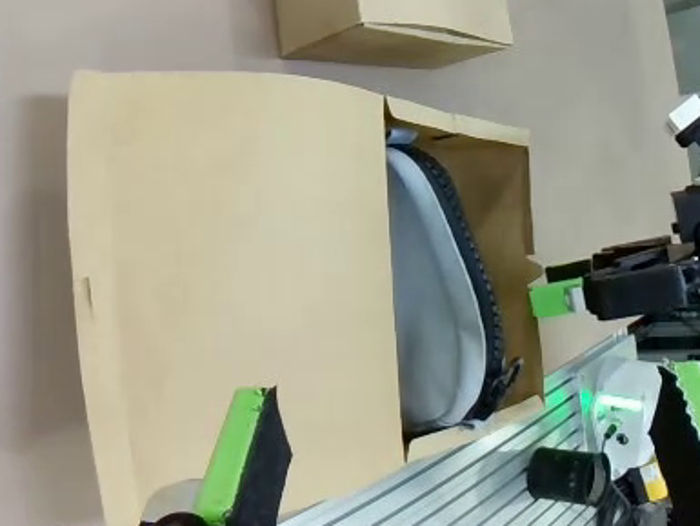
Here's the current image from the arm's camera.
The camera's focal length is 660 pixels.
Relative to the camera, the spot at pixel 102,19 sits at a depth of 0.376 m.
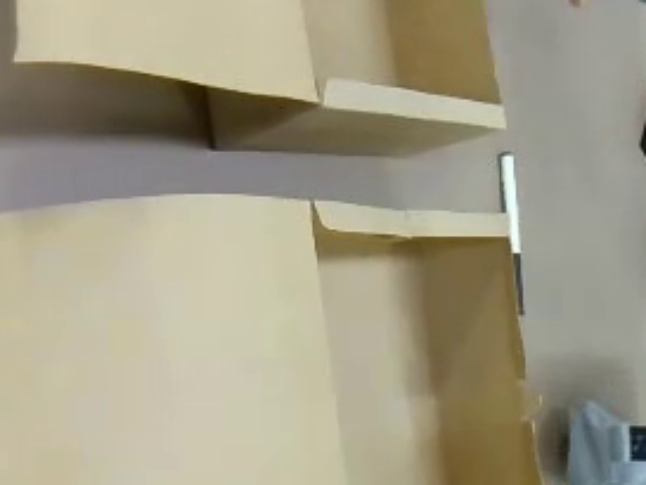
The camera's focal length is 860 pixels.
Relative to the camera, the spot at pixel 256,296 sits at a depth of 0.389 m.
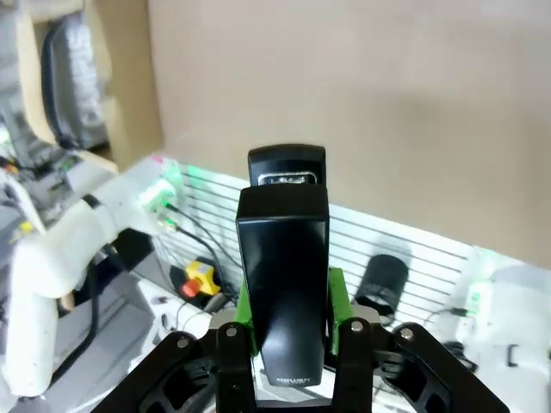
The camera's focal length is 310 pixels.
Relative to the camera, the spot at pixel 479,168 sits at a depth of 0.229 m.
